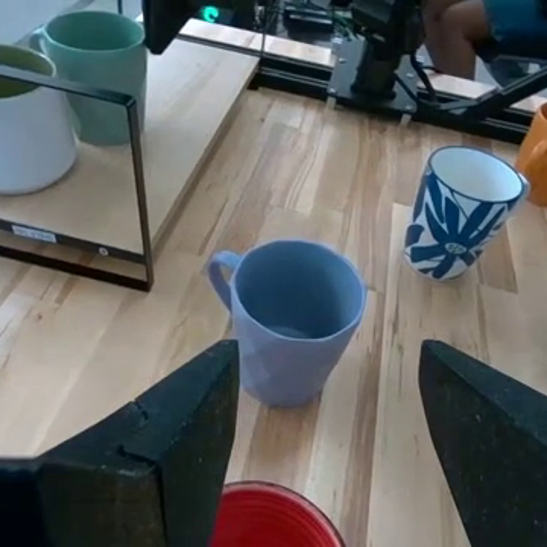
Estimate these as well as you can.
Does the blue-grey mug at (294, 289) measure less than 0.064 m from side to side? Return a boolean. false
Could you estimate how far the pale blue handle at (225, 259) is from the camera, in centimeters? The camera is 35.0 cm from the pale blue handle at (225, 259).
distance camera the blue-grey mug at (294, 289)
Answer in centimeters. Maybe 37.2 cm.
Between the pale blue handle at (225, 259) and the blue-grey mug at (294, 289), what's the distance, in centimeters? Around 5.8 cm.
